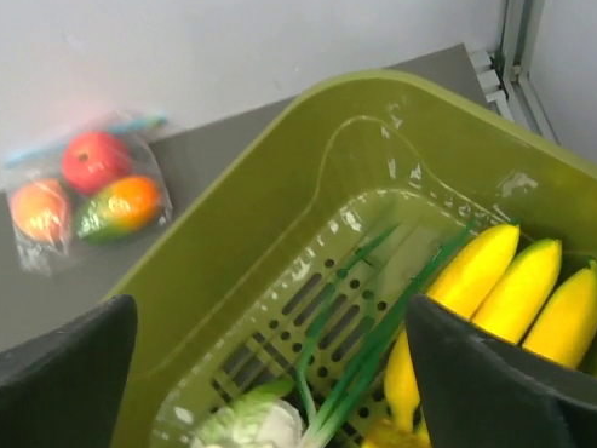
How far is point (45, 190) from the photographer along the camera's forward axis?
53.0 cm

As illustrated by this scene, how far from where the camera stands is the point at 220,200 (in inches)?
13.55

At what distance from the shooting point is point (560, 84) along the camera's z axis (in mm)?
446

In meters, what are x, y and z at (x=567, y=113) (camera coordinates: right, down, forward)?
(0.245, -0.101, 0.441)

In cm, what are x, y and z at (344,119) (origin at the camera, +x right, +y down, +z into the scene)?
(3.5, -8.0, 37.0)

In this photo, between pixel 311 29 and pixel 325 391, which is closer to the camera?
pixel 325 391

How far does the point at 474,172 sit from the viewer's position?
0.351m

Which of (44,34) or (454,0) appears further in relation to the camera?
(454,0)

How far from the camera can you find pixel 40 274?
1.857ft

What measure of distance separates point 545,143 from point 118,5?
1.236 ft

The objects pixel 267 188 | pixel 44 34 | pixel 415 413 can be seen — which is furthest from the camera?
pixel 44 34

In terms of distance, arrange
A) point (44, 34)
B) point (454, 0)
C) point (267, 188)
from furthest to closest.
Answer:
point (454, 0)
point (44, 34)
point (267, 188)

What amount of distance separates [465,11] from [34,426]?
0.533 meters

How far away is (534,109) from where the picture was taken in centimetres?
49.7

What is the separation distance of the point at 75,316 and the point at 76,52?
11.20 inches

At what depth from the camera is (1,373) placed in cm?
8.1

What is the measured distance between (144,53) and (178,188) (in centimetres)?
15.2

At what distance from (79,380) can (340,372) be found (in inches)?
12.81

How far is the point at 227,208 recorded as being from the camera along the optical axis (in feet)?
1.160

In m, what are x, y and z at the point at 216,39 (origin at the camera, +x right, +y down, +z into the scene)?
(-0.084, -0.187, 0.482)

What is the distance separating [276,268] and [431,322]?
0.323 m

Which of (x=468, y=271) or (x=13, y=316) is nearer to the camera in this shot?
(x=468, y=271)

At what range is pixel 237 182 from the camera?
346mm
